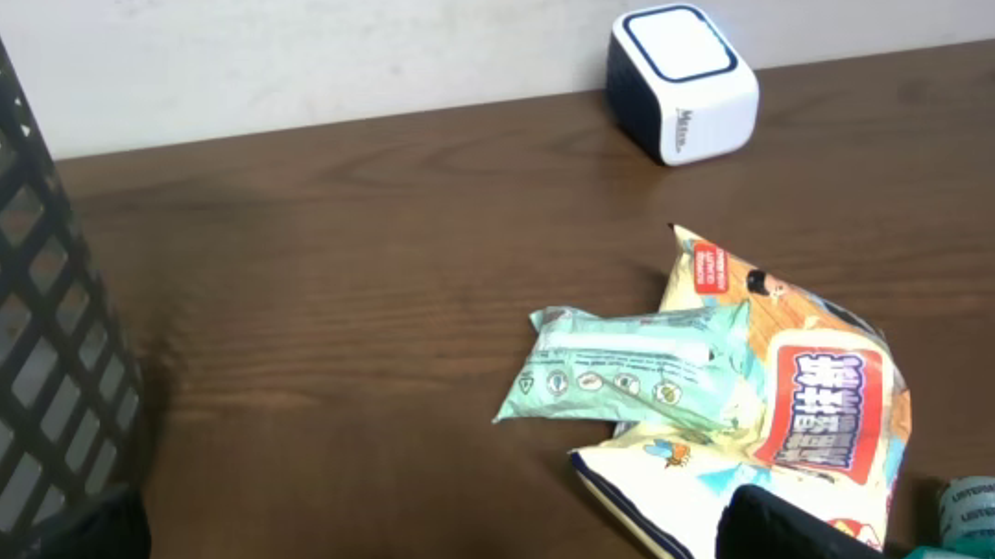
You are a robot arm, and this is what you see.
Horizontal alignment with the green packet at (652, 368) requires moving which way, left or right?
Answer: right
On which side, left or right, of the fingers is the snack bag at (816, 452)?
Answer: right
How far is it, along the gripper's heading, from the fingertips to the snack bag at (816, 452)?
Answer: around 132 mm
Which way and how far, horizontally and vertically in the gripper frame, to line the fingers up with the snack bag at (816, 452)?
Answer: 167 mm right and 96 mm down
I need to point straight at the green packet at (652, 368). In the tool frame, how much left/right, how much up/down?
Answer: 106 mm right and 78 mm down
